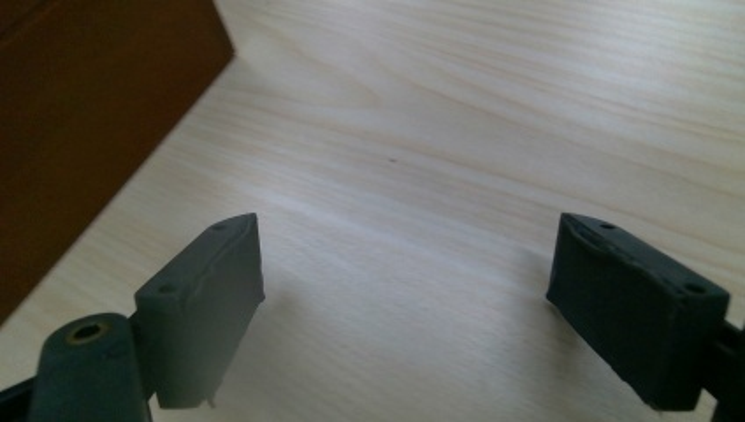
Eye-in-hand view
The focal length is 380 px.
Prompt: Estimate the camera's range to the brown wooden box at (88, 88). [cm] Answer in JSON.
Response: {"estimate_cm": 10.6}

